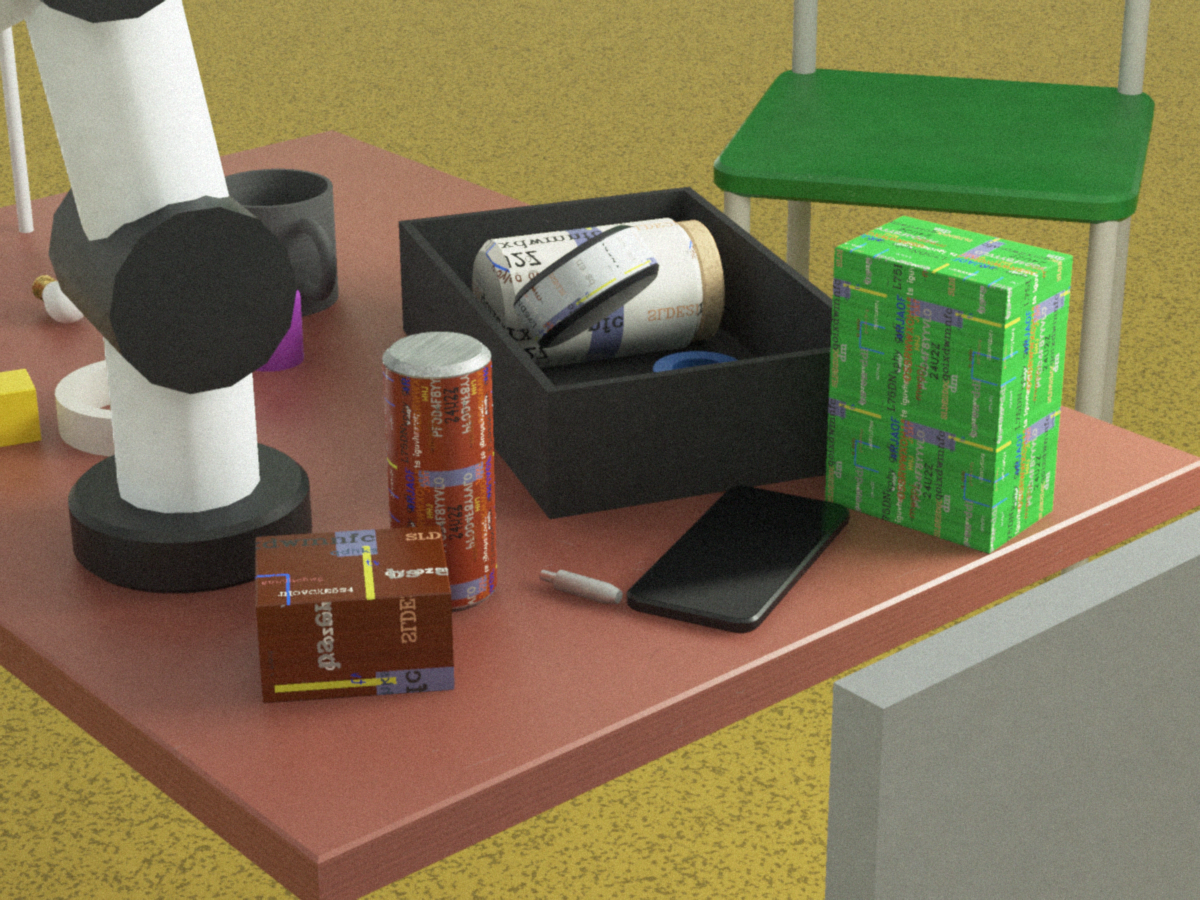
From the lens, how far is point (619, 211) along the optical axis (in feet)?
5.133

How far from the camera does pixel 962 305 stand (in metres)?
1.212

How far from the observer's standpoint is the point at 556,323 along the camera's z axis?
4.469 ft

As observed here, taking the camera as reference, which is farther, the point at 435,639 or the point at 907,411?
the point at 907,411

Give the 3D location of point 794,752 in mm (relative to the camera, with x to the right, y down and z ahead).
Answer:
(188, 292, 2302)

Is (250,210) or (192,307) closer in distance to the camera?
(192,307)

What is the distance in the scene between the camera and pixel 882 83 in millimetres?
2775

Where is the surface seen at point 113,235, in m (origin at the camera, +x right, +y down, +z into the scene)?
(-0.237, -0.105, 1.161)

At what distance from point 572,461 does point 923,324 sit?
0.665ft

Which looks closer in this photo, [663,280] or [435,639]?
[435,639]

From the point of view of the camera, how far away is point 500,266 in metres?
1.437

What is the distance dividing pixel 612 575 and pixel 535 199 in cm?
265.9

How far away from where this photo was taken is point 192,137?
1155 mm

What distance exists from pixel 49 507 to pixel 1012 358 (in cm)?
52.9

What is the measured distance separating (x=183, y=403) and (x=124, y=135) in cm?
14.3

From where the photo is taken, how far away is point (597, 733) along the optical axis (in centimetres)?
109.2

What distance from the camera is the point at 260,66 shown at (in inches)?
181.09
